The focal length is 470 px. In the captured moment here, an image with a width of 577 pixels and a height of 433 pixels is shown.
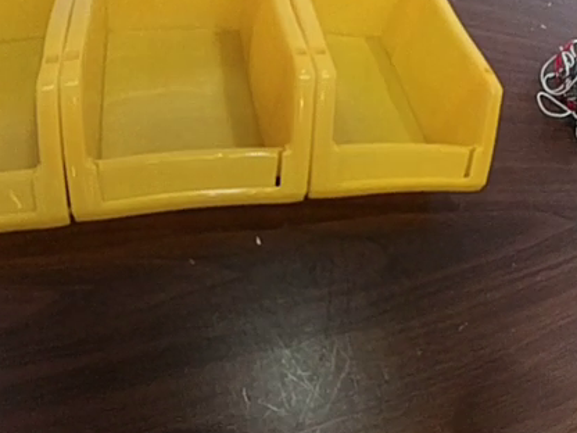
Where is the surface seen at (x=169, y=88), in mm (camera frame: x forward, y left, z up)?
(297, 80, 84)

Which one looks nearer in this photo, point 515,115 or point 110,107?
point 110,107

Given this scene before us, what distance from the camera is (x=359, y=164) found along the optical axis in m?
0.248

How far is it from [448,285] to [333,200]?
0.288 ft

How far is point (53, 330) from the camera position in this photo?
21.0 centimetres

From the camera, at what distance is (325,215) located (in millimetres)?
276

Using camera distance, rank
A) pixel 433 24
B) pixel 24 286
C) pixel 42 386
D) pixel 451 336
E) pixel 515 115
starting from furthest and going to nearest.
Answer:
pixel 515 115
pixel 433 24
pixel 451 336
pixel 24 286
pixel 42 386

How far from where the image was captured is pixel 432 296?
0.265 meters

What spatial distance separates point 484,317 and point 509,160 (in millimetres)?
145

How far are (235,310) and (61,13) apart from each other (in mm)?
179

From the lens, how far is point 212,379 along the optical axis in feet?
0.707

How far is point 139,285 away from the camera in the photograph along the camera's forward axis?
0.232 metres

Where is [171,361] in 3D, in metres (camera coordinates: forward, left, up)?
(0.216, 0.058, -0.069)

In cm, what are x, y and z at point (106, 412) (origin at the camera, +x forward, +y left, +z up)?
(19.7, 8.9, -8.9)

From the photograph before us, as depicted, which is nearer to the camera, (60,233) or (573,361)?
(60,233)

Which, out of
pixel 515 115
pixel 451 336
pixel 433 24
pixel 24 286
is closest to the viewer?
pixel 24 286

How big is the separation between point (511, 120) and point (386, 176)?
0.190 m

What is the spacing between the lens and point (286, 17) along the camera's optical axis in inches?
9.45

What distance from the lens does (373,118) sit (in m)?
0.324

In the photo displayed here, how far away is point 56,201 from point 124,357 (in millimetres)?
80

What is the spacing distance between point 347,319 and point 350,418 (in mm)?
53

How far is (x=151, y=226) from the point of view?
0.819 ft

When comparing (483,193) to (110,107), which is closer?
(110,107)
